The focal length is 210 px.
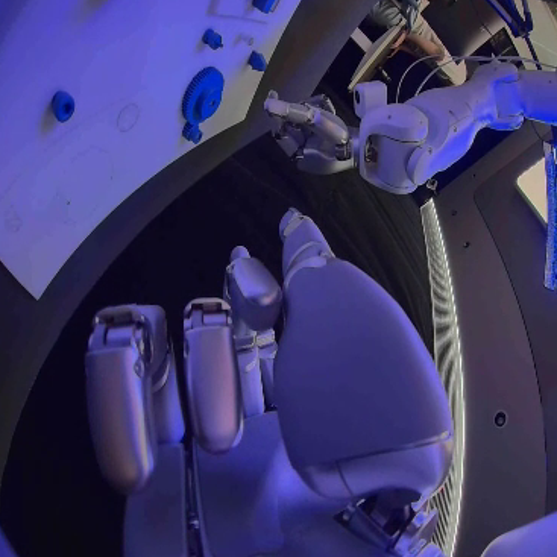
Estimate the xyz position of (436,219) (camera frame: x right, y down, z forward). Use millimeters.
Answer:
(1937, -615, 2035)

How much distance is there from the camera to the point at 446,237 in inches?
67.16

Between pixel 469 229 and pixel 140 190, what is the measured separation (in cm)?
240.8

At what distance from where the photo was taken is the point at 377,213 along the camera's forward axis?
4.831 feet

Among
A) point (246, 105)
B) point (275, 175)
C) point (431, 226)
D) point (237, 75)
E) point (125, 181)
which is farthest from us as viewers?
point (431, 226)

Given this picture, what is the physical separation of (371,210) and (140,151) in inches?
60.65

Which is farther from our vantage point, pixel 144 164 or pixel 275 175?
pixel 275 175

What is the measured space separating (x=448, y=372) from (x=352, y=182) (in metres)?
1.285

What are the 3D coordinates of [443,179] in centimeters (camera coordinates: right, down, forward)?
(232.8, -117.0, 221.1)

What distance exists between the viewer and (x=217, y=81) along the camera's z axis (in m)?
0.191

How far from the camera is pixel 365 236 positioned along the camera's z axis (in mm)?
1216

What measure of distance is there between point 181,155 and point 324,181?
1068 mm

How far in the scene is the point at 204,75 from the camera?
0.570 feet

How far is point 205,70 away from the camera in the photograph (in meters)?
0.174

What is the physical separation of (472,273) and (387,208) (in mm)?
888

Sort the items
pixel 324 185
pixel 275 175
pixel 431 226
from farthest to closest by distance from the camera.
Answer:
pixel 431 226, pixel 324 185, pixel 275 175

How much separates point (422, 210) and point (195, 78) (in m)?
3.146

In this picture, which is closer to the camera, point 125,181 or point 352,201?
point 125,181

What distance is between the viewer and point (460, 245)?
4.862ft

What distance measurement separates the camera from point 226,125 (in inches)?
12.31

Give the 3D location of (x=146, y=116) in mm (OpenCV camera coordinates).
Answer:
(-129, -125, 153)

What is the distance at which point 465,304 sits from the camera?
115.5 centimetres
